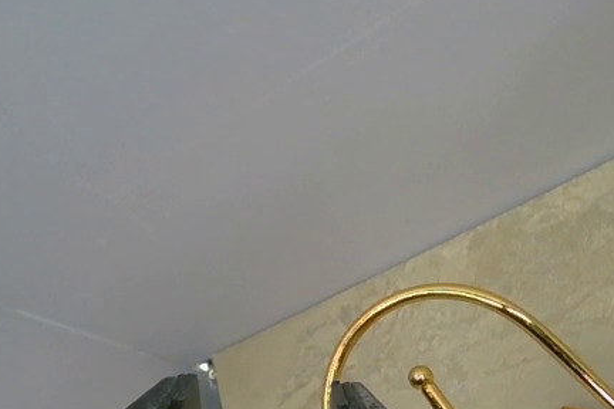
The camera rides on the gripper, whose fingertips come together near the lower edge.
To be level with the gold curled rack at (530, 321), the gripper must still advance 21 cm.
The off-center distance of the gold curled rack at (530, 321) from the gripper centerline is 19 cm right.
